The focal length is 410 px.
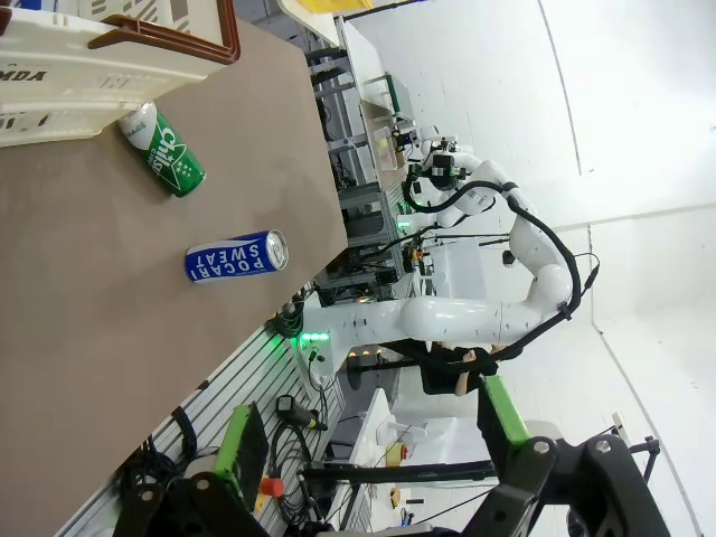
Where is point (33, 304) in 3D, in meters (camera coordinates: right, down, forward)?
(-0.305, 0.027, 0.304)

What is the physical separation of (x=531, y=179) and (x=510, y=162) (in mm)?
258

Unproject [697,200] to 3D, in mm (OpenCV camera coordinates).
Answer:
(3573, -789, 3063)

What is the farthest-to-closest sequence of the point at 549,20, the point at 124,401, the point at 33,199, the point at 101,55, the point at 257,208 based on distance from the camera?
the point at 549,20
the point at 257,208
the point at 124,401
the point at 33,199
the point at 101,55

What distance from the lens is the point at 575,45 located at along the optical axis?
2.904 m

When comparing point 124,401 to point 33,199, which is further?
point 124,401

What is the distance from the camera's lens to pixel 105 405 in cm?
37.9

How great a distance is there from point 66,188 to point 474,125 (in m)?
3.622

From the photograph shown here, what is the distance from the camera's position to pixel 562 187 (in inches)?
134.50

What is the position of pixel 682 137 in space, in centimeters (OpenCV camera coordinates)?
(327.7, -138.7, 289.4)

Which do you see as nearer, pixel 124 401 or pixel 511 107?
pixel 124 401

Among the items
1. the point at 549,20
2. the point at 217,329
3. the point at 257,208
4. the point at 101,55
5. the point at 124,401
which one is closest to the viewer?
the point at 101,55

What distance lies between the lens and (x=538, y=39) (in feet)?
9.770

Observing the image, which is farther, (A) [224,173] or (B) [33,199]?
(A) [224,173]

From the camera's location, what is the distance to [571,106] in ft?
10.268

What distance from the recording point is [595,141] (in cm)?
318.0

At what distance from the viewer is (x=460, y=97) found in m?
3.364

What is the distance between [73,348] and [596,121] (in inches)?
159.87

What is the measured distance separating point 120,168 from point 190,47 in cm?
25.2

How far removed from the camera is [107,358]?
398 millimetres

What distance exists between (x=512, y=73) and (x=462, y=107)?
0.587m

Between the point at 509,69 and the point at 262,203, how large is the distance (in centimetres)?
325.5

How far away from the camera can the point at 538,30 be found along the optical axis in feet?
9.652
